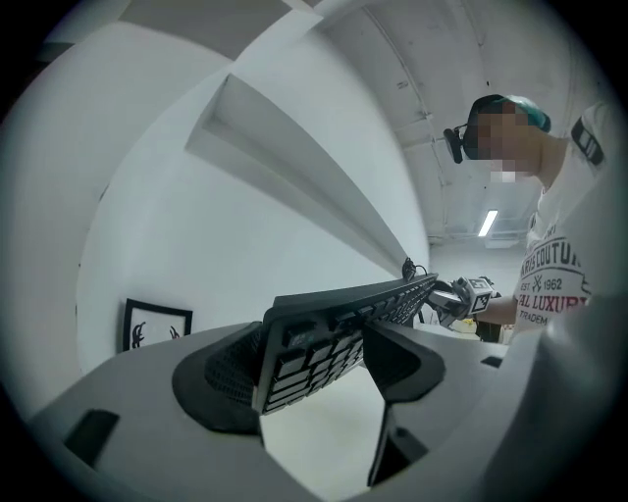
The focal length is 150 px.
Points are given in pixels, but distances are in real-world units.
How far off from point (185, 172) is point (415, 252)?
1.933 meters

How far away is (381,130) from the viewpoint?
0.902 metres

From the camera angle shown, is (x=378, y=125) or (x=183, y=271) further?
(x=378, y=125)

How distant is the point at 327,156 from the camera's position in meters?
0.413

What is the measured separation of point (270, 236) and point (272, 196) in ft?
0.432

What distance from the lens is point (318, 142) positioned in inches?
14.61

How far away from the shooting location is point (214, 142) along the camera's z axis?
0.311 meters

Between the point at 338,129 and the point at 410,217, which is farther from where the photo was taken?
the point at 410,217

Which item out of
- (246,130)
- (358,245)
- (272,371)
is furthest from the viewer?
(358,245)

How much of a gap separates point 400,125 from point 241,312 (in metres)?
2.291

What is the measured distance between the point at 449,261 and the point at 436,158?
10.327 feet

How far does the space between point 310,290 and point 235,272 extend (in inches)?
11.51

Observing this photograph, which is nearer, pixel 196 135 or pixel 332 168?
pixel 196 135

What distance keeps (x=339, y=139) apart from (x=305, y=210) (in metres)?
0.286

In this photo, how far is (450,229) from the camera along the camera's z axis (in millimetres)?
2969

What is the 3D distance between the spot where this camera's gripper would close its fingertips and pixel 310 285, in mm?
455

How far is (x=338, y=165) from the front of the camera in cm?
44.0

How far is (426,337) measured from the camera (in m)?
0.068

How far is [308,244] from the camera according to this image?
55.9cm

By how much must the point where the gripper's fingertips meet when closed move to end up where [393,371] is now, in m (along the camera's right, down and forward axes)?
(0.039, 0.020, -0.042)

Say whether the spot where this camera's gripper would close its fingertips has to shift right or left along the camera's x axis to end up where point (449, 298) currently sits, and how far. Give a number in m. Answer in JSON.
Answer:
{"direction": "right", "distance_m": 0.320}

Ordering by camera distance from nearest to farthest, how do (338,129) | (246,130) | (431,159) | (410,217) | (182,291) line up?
(182,291) < (246,130) < (338,129) < (410,217) < (431,159)

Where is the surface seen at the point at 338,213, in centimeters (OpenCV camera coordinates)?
(11.1, -17.8, 70.1)

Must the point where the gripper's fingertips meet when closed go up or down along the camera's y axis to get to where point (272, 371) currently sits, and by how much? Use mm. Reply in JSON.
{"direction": "down", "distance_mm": 30}

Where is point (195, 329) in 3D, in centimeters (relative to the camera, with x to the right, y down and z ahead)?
(-28.7, 19.3, 27.4)

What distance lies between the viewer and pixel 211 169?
315 mm

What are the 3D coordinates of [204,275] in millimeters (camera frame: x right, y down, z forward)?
(-266, 61, 306)
